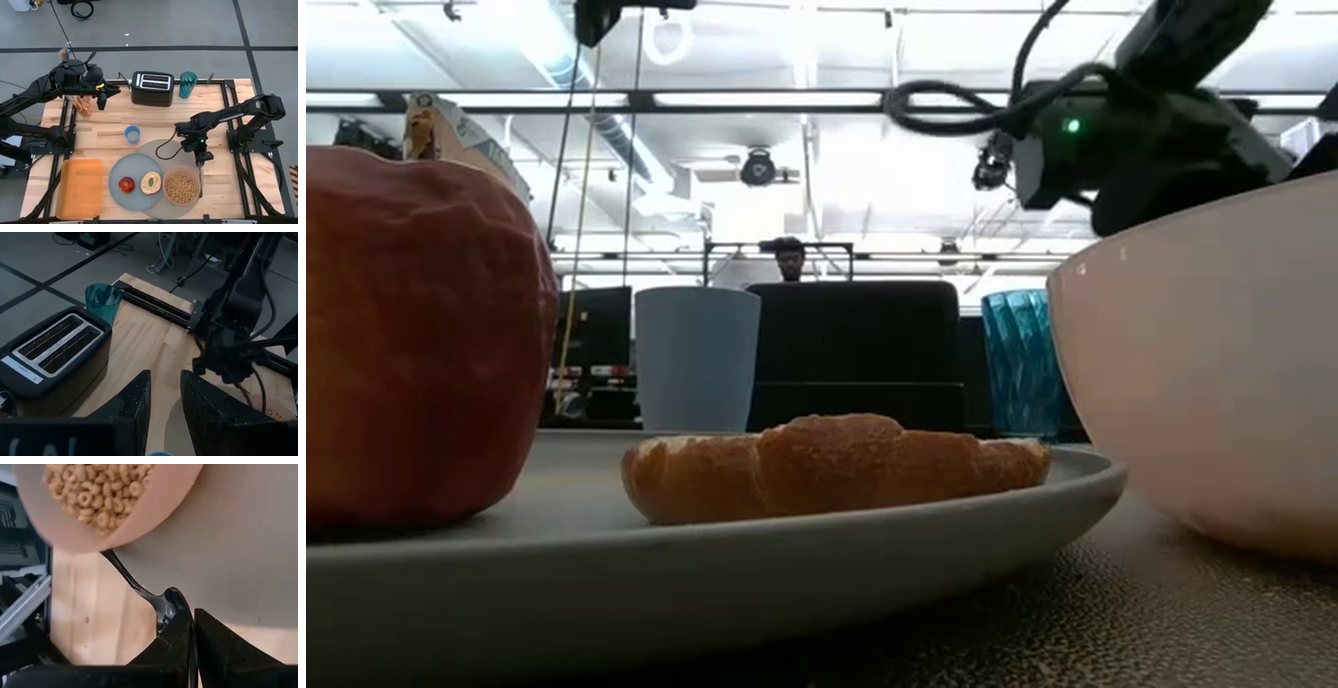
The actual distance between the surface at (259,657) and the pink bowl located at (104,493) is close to 6 inches.
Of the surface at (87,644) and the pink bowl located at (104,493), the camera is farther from the surface at (87,644).
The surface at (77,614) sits 11 inches from the camera.
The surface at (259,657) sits 2 inches from the camera.
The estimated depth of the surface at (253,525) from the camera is 5 inches.
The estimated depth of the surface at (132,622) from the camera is 9 inches.
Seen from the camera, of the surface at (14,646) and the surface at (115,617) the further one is the surface at (14,646).
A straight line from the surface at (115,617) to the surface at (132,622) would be 1 inch long.
